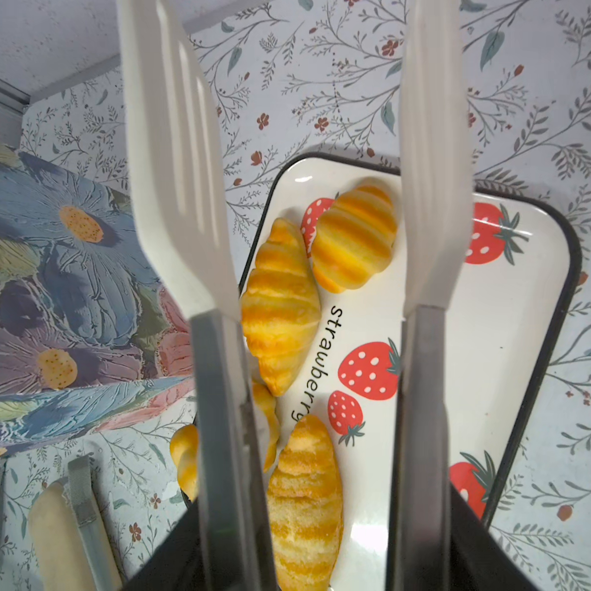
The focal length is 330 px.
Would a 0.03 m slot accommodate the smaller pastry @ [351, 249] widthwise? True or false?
false

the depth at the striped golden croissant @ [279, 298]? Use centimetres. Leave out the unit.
27.8

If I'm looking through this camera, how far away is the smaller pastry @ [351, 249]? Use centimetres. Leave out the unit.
25.7

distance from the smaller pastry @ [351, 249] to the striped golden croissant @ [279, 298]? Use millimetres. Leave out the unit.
73

